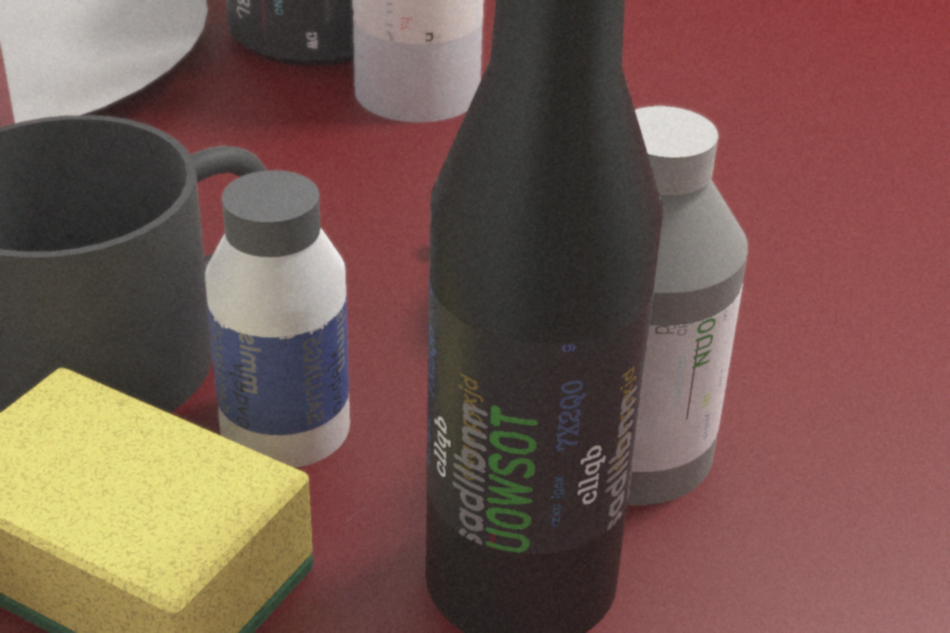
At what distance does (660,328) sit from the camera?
44.8cm

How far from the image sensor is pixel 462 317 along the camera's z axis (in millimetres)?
379

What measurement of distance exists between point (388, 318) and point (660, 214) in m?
0.211

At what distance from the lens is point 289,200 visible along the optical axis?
46.0 centimetres

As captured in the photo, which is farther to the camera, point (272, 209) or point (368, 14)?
point (368, 14)

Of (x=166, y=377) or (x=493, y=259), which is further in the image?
(x=166, y=377)

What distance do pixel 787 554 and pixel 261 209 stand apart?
19.9 centimetres

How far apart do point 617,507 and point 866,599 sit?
9.4 centimetres

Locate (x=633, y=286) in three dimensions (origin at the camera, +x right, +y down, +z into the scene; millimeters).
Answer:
(40, -8, 374)

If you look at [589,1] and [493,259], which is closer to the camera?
[589,1]

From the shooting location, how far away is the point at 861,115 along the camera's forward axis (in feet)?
2.326

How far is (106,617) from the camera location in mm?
418

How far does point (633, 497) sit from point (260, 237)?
0.149m

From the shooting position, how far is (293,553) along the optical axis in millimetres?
449

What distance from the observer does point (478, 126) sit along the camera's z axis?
359mm

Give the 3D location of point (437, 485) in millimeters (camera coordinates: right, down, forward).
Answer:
(-11, 48, 424)

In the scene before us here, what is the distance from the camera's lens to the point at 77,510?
0.426 metres

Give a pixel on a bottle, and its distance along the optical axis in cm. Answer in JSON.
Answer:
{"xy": [278, 321], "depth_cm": 46.4}
